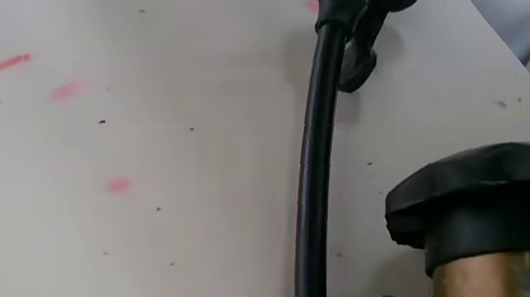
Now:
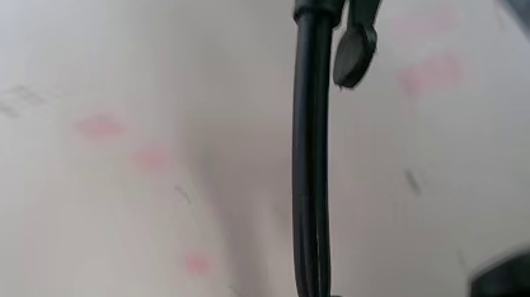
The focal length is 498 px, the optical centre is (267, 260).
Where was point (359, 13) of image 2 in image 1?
on the gripper
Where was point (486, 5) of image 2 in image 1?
out of view
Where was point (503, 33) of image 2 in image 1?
out of view
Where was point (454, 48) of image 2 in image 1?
out of view
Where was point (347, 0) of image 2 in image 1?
on the gripper
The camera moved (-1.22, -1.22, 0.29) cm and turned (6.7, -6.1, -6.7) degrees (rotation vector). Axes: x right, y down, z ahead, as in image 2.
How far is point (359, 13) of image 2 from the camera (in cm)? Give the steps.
Same point in image 1: it moves with the camera, so can't triangulate
Depth by eye ≈ 9.6 cm
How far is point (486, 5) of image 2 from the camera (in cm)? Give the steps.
Same point in image 1: out of view, so can't triangulate
Depth by eye ≈ 18.5 cm
